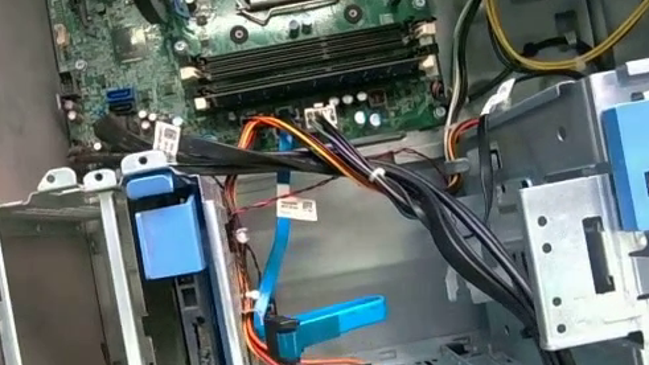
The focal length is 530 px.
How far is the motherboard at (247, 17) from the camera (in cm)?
34.2
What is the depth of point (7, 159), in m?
0.26
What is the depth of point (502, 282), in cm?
22.7
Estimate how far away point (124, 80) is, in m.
0.34
